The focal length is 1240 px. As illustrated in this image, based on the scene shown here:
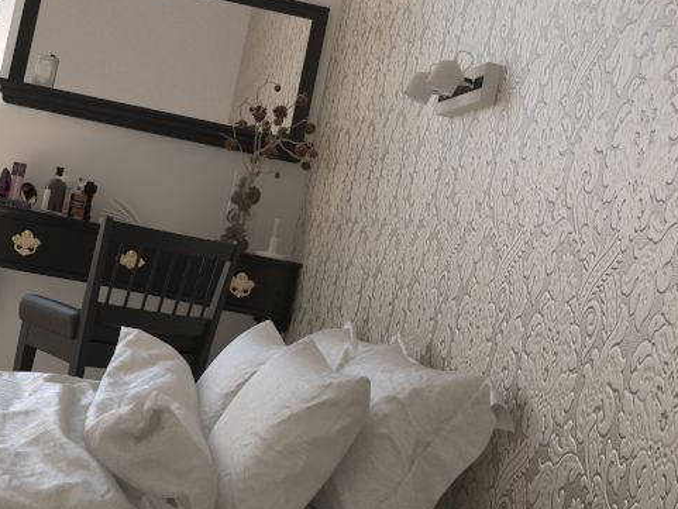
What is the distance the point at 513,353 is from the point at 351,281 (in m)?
1.37

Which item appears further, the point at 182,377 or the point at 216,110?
the point at 216,110

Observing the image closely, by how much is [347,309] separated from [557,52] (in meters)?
1.39

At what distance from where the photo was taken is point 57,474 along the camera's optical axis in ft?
5.95

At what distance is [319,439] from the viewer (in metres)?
1.76

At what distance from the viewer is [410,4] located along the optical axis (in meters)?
3.12

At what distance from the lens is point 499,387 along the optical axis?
1.88m

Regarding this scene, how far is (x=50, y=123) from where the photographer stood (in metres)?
4.28

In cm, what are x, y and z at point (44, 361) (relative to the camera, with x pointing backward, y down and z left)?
(-431, 37, 102)

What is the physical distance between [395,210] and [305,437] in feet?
3.75

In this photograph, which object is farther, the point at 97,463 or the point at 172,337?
the point at 172,337

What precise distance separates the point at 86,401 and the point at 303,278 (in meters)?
1.55

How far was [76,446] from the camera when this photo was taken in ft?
6.09

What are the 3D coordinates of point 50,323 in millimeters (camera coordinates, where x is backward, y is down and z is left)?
(-3442, 190, 801)

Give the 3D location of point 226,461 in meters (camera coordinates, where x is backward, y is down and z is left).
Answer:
(-1.87, 0.31, 0.17)

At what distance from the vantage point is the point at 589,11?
70.3 inches

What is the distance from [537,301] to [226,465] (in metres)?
0.52

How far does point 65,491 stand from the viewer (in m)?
1.72

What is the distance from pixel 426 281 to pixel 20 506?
3.30 ft

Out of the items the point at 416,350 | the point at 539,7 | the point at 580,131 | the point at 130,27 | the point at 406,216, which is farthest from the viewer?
the point at 130,27

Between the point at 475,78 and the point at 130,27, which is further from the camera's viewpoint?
the point at 130,27

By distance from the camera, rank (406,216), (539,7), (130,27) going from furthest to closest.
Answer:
(130,27), (406,216), (539,7)

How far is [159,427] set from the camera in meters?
1.73
